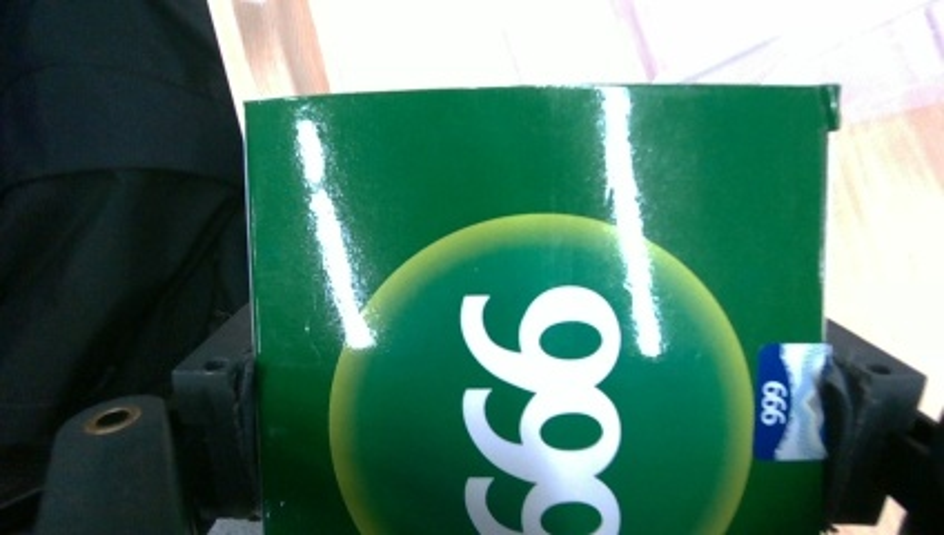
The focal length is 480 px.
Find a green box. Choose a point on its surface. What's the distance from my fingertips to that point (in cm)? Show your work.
Where the fingertips would meet: pixel (509, 304), depth ≈ 11.2 cm
Green box: pixel (539, 248), depth ≈ 6.5 cm
Forward = object depth - fingertip depth = 6.5 - 11.2 = -4.7 cm
Right of the fingertips ≈ 0.0 cm
Down from the fingertips ≈ -1.1 cm
Total distance = √(forward² + right² + down²) = √((-4.7)² + 0.0² + (-1.1)²) = 4.8 cm
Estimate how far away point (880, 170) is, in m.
0.297
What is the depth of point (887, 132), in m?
0.300
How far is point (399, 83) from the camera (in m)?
0.277
